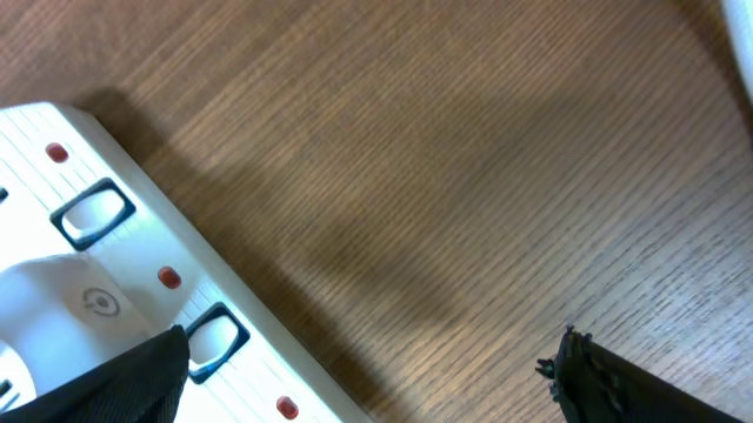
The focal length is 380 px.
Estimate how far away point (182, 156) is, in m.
0.140
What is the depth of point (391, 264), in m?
0.135
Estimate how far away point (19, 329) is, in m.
0.082
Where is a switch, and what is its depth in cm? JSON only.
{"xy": [95, 212], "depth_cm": 11.7}
